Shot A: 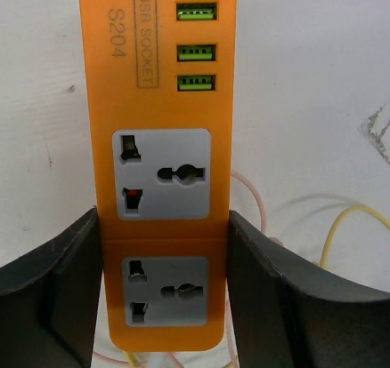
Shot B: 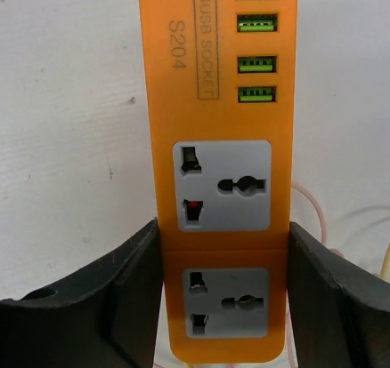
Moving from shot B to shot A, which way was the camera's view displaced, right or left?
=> right
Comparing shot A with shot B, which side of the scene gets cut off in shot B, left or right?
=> right
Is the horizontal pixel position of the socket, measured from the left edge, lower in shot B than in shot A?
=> no
